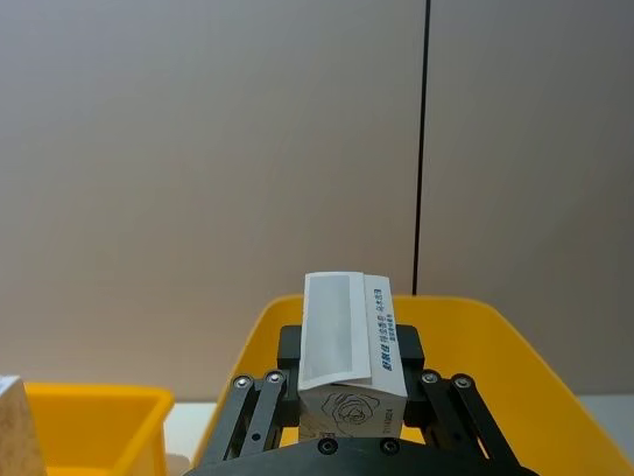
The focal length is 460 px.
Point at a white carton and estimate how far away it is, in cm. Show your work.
Position in the image: (351, 380)
Edge pixels: (301, 356), (399, 353)
Size in pixels = sqrt((399 - 301)^2 + (356 - 353)^2) = 98 px
Real size ≈ 3.3 cm
Depth = focal length * real size / size in pixels = 460 * 3.3 / 98 = 15.5 cm
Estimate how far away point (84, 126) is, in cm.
39.9
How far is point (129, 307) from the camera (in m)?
0.44
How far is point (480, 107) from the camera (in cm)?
40.5
